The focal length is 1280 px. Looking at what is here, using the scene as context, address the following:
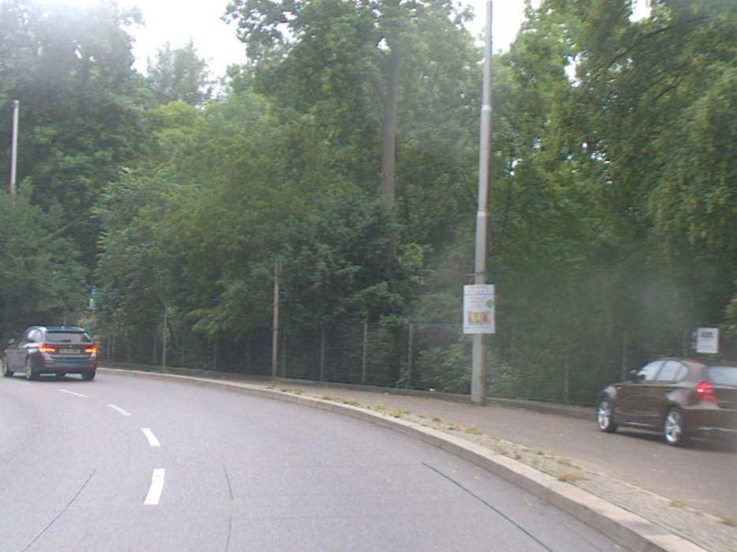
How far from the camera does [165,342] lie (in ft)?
183

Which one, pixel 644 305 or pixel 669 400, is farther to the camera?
pixel 644 305

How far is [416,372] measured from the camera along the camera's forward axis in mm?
40314

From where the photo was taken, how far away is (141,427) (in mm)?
20657

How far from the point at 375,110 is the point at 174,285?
1036 cm

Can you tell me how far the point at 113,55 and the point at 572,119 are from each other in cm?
3815

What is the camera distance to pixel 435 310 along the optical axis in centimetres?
3911

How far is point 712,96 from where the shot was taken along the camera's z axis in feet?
83.0

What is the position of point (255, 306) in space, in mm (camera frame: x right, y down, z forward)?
(-3999, 1057, 45851)

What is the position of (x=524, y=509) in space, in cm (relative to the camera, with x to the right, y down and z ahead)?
(138, 197, 1116)

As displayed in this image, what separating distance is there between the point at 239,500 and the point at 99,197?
2173 inches

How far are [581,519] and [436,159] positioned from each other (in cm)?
3899

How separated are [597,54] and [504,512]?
20513mm

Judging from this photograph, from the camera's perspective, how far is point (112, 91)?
70.6m

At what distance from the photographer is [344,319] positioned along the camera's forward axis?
4208 cm

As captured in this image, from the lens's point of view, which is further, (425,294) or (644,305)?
(425,294)

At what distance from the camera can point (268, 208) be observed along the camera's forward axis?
45783 mm

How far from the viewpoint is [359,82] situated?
150 feet

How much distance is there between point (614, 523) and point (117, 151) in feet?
190

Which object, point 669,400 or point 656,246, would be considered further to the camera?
point 656,246

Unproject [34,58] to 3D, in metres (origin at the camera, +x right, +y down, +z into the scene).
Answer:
(-16.70, -10.36, 66.35)

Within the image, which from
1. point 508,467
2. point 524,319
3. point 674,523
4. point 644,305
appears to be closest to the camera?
point 674,523

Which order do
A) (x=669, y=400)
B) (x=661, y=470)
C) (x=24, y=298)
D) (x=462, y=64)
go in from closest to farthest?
(x=661, y=470), (x=669, y=400), (x=462, y=64), (x=24, y=298)
